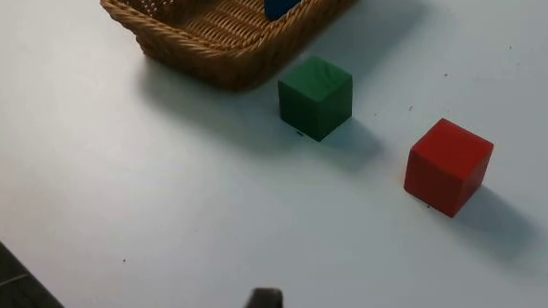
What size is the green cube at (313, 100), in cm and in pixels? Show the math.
Physical span ≈ 6.8 cm
Opposite edges: (297, 129), (334, 65)
Span in the image = √((334 − 297)² + (129 − 65)²) = 74 px
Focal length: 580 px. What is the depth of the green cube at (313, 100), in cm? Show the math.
Depth = focal length × physical span / span in the image = 580 × 6.8 / 74 = 53.3 cm
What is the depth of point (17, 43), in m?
0.649
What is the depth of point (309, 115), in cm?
52.6
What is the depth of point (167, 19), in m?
0.659
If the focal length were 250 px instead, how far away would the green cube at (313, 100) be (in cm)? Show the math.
Depth = focal length × physical span / span in the image = 250 × 6.8 / 74 = 23.0 cm
